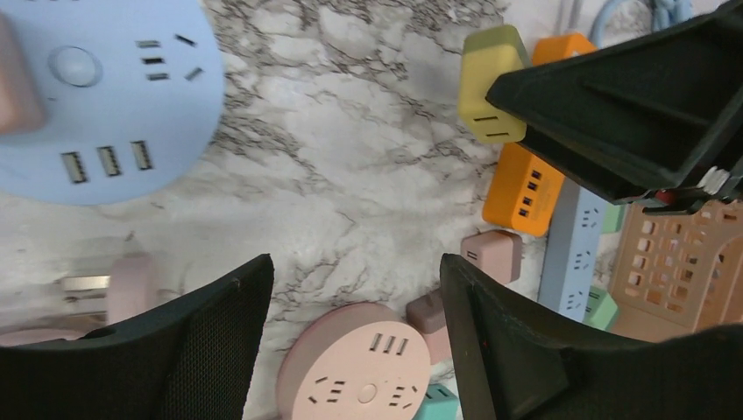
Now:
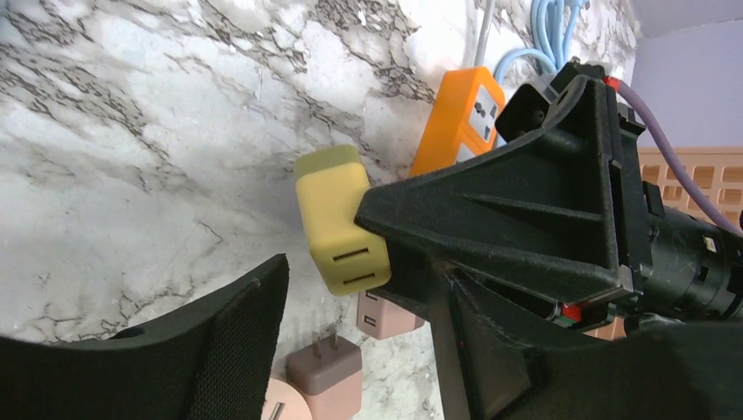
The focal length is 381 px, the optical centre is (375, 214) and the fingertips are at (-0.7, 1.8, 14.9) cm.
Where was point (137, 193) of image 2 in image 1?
[298, 198]
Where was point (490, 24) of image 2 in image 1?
out of view
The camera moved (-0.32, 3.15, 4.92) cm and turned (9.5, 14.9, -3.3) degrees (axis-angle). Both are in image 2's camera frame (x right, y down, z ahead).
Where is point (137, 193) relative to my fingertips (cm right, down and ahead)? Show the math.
Same point in image 1: (298, 198)
Lens distortion: small
Corrected for the turn = (298, 198) rotated by (-9.5, -14.9, 3.3) degrees = (185, 255)
Parallax in y = 255 - 193 = 62 px
Pixels from centre = 255 - 214 = 41 px
Depth = (focal length * move down - pixels from centre * move ahead) / parallax = (381 * 3.15 - 41 * 4.92) / 62 = (1200.15 - 201.72) / 62 = 998.43 / 62 = 16.1 cm
Right of the camera = (x - centre x) * depth / focal length = (137 - 375) * 16.1 / 381 = -10.1 cm
Down from the camera = (y - centre y) * depth / focal length = (193 - 214) * 16.1 / 381 = -0.9 cm
Offset = (right, down, depth) - fingertips = (-10.1, -0.9, 16.1) - (-0.7, 1.8, 14.9) = (-9.4, -2.7, 1.2) cm
Is that point where the fingertips would close? no
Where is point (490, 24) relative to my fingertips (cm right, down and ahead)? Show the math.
Same point in image 1: out of view, so can't triangulate
Depth by eye ≈ 32.1 cm
Right of the camera ≈ 9.8 cm
Down from the camera ≈ -16.2 cm
Offset = (right, down, depth) - fingertips = (9.8, -16.2, 32.1) - (-0.7, 1.8, 14.9) = (10.5, -18.0, 17.2) cm
Is that point where the fingertips would close? no
